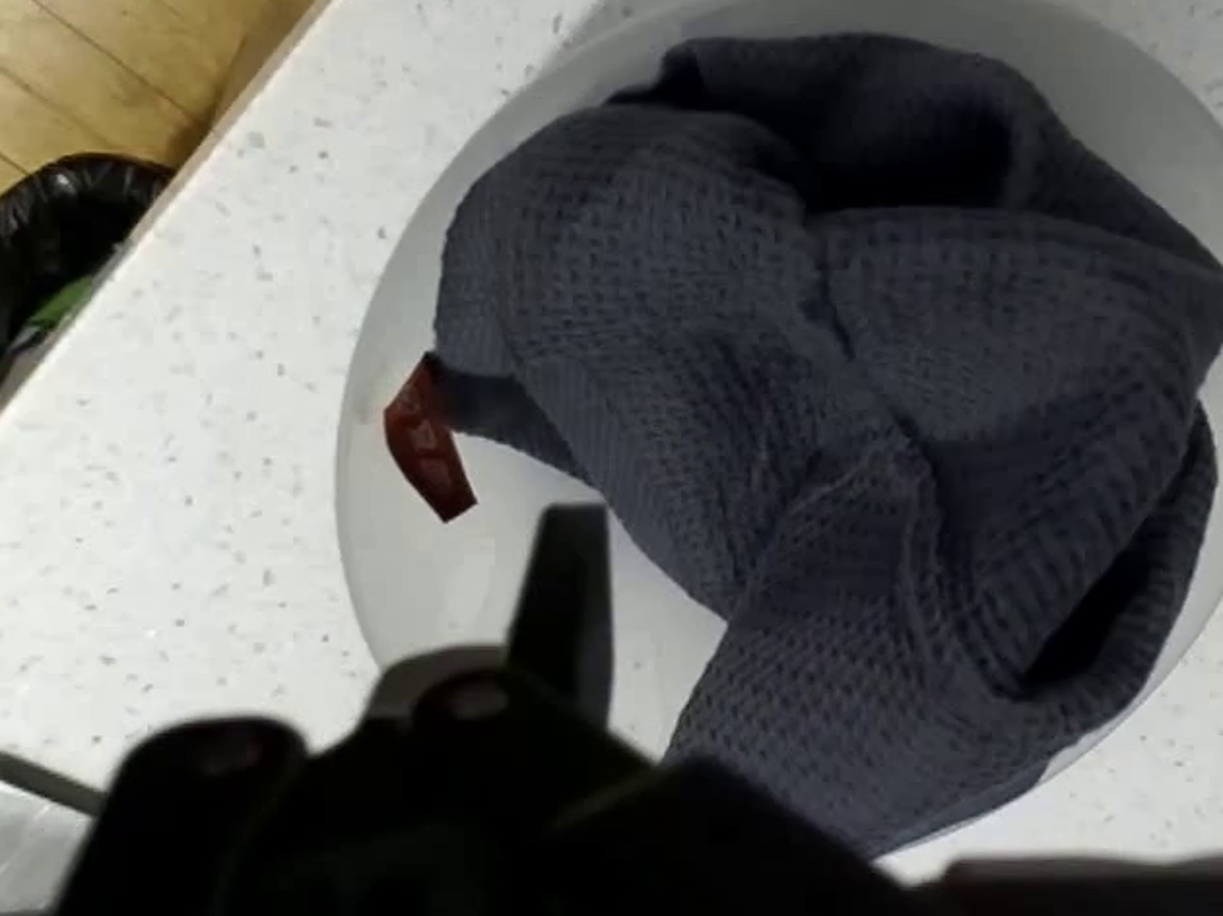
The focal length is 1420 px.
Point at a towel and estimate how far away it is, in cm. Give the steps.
Pixel: (907, 391)
Opposite edges: (658, 68), (1092, 735)
Span in pixels = √((1092 - 658)² + (735 - 68)²) = 796 px
Physical span ≈ 16.1 cm
Distance = focal length · physical span / span in pixels = 1420 · 16.1 / 796 = 28.7 cm
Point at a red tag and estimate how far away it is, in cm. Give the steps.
Pixel: (429, 445)
Opposite edges: (402, 386), (446, 520)
Span in pixels = √((446 - 402)² + (520 - 386)²) = 141 px
Physical span ≈ 2.9 cm
Distance = focal length · physical span / span in pixels = 1420 · 2.9 / 141 = 29.2 cm
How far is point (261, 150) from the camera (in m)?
0.319
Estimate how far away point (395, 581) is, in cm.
28.6
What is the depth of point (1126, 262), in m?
0.245
